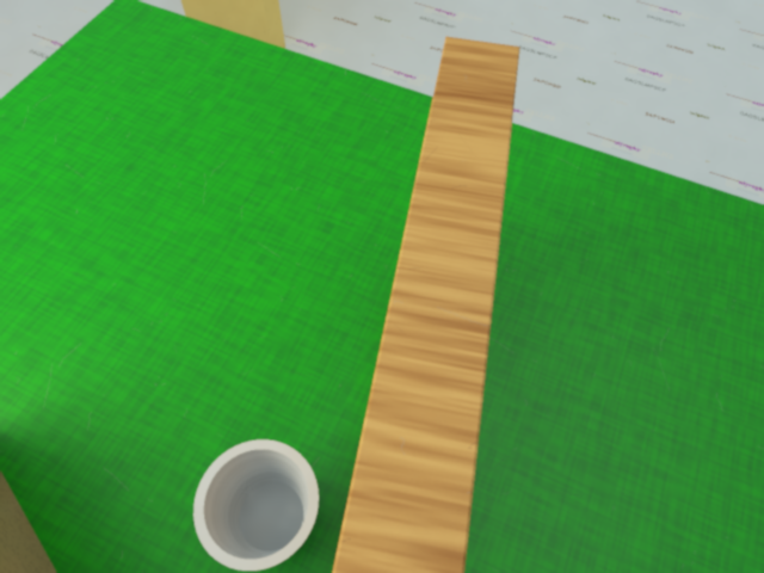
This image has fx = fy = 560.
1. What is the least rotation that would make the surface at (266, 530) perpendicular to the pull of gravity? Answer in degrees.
0
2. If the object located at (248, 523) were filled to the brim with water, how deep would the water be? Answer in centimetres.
4.4
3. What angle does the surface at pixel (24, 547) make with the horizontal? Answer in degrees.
90
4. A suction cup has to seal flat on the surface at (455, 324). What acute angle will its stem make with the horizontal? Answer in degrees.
90
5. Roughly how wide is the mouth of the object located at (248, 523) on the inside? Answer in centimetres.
4.6
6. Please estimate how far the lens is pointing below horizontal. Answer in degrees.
60
